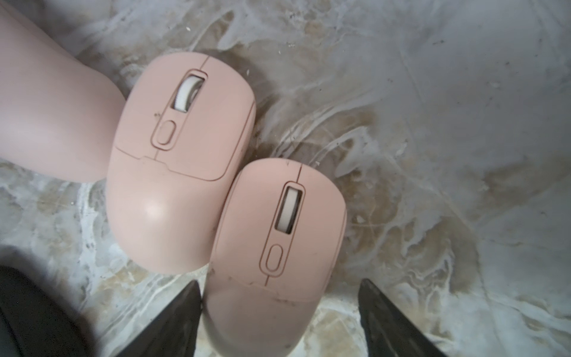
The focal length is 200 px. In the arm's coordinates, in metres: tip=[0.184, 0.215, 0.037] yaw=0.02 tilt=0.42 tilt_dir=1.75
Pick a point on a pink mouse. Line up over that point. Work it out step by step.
Pink mouse: at (280, 232)
Where the gripper would land: (282, 291)
Error right in the image ≈ 0.000 m
Error up in the image ≈ 0.029 m
Image right, in the arm's axes = (cos(yaw), sin(yaw)) = (cos(0.02), sin(0.02)) = (1.000, 0.020)
Image up, in the arm's axes = (-sin(yaw), cos(yaw)) = (-0.020, 1.000)
Move = error right × image right + error up × image up = 0.000 × (1.000, 0.020) + 0.029 × (-0.020, 1.000) = (-0.001, 0.029) m
Target = tip + move = (0.184, 0.215) + (-0.001, 0.029) = (0.183, 0.244) m
Length of the move = √((-0.001)² + 0.029²) = 0.029 m
Lined up before the move (within 0.02 m)? 0.029 ≥ 0.02, so no
